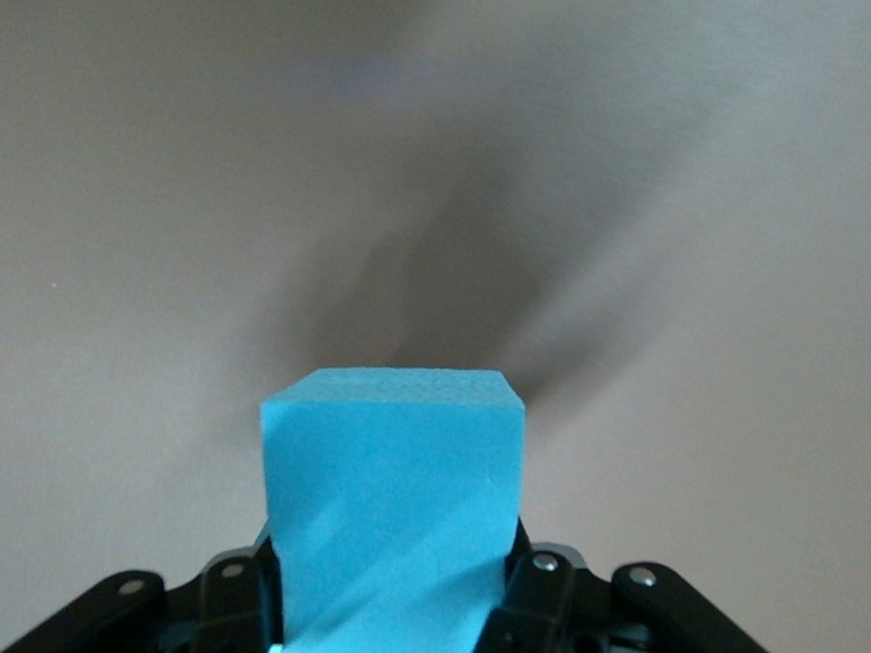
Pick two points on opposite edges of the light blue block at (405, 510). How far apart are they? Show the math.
Real size ≈ 5.7 cm
Edge pixels: (268, 510), (517, 510)
Size in pixels = 517 - 268 = 249 px
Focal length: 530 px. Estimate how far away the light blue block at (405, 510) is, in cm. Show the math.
Distance = focal length × real size / size in pixels = 530 × 5.7 / 249 = 12.1 cm
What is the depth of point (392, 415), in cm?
11.7
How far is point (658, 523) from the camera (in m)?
0.209
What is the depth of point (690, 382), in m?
0.204
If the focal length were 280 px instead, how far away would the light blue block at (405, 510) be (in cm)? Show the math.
Distance = focal length × real size / size in pixels = 280 × 5.7 / 249 = 6.4 cm
